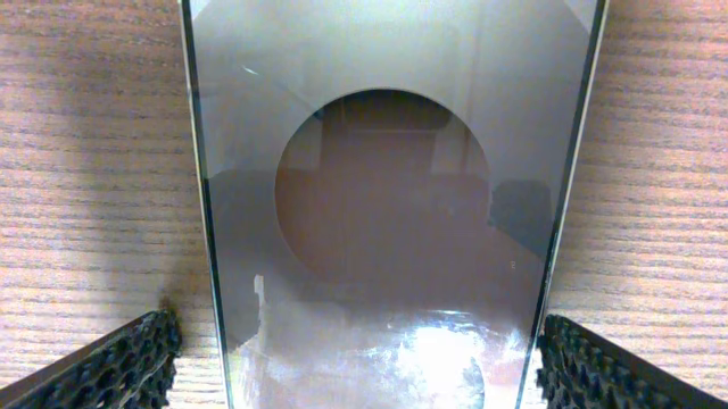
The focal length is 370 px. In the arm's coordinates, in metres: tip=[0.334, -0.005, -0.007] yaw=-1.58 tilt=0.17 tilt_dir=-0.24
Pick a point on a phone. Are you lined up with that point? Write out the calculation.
Phone: pixel (388, 111)
Going straight down, the gripper lands at: (363, 335)
Error right in the picture ~ 0.004 m
Error up in the picture ~ 0.056 m
Picture right, in the arm's axes = (cos(yaw), sin(yaw)) = (cos(-1.58), sin(-1.58)) = (-0.009, -1.000)
Picture up, in the arm's axes = (-sin(yaw), cos(yaw)) = (1.000, -0.009)
Move = error right * picture right + error up * picture up = 0.004 * (-0.009, -1.000) + 0.056 * (1.000, -0.009) = (0.056, -0.005) m
New position = tip + move = (0.334, -0.005) + (0.056, -0.005) = (0.390, -0.010) m
Distance to move = sqrt(0.056**2 + (-0.005)**2) = 0.056 m
Lined up (within 0.02 m)? 0.056 >= 0.02, so no
